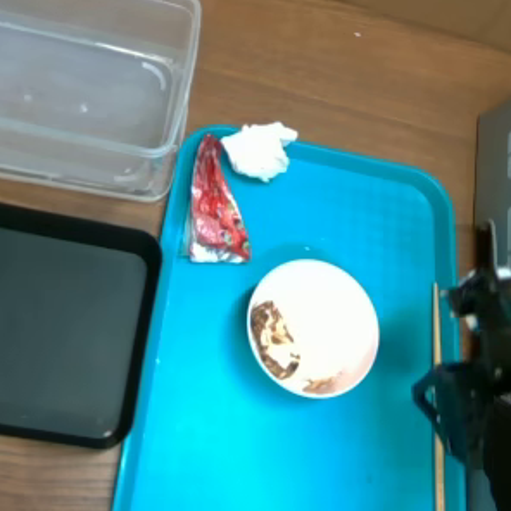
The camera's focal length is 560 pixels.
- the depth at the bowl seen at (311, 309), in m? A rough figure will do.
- The bowl seen at (311, 309) sits about 0.52 m away.
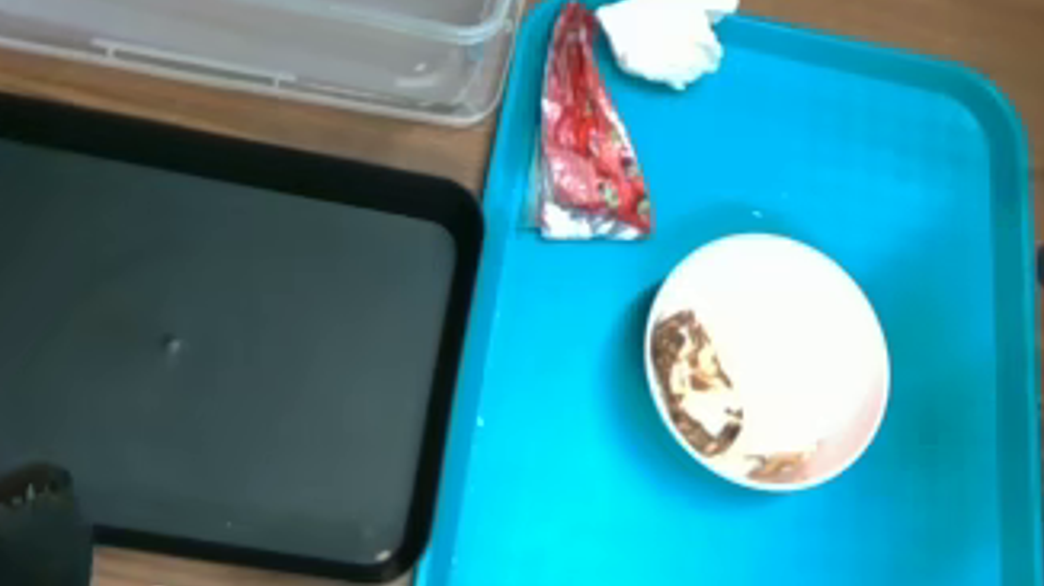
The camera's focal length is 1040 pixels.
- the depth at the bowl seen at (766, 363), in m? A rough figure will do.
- The bowl seen at (766, 363) sits about 0.52 m away.
